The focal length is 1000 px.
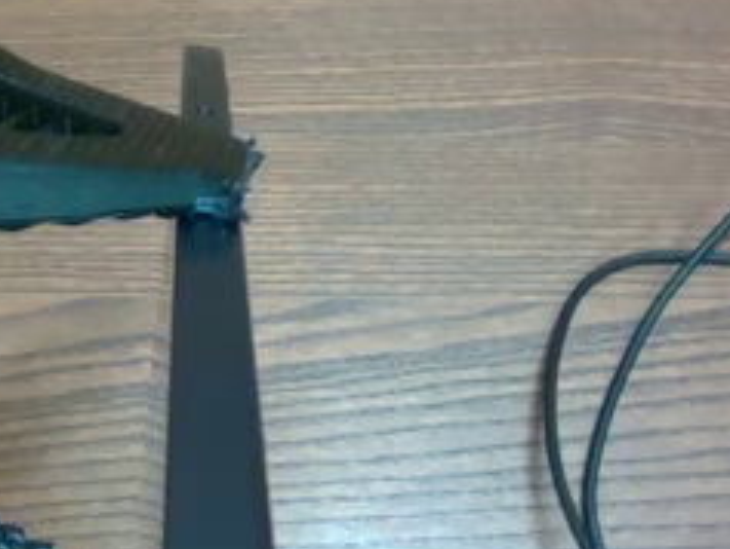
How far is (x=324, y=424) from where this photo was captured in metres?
0.385

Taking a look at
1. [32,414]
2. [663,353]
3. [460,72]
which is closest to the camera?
[32,414]

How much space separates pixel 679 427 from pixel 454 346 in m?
0.087

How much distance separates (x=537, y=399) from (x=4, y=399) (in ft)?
0.679

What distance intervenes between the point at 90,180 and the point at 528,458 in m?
0.306

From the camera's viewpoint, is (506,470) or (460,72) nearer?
(506,470)

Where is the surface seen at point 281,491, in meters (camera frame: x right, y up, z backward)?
(-0.032, -0.081, -0.370)

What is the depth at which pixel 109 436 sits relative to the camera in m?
0.375

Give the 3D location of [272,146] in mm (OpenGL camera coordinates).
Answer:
(-42, 56, -445)

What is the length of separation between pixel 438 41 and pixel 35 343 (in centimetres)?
23.3

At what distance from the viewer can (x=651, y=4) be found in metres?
0.501

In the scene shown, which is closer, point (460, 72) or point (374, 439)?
point (374, 439)

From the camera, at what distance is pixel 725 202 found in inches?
17.74

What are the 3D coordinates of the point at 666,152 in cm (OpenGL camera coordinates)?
(12.6, 5.2, -46.0)

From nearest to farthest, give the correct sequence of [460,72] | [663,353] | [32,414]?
1. [32,414]
2. [663,353]
3. [460,72]

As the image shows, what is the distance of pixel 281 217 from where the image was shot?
0.428 meters

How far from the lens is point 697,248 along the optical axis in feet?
1.423

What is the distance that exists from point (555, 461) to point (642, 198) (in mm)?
127

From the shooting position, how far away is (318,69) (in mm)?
468

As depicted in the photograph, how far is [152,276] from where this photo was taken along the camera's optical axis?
1.340 feet

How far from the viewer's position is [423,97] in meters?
0.464

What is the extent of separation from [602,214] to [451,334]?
0.087 metres
